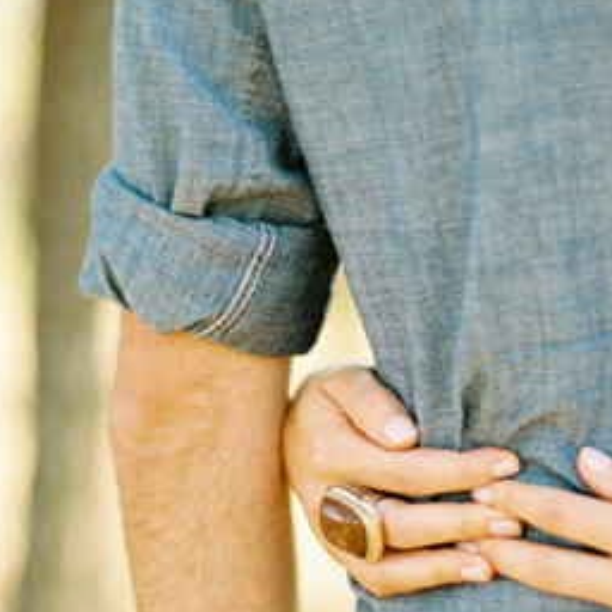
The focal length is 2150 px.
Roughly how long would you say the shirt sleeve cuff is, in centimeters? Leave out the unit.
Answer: 11.4
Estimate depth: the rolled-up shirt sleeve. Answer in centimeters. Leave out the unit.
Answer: 96.0
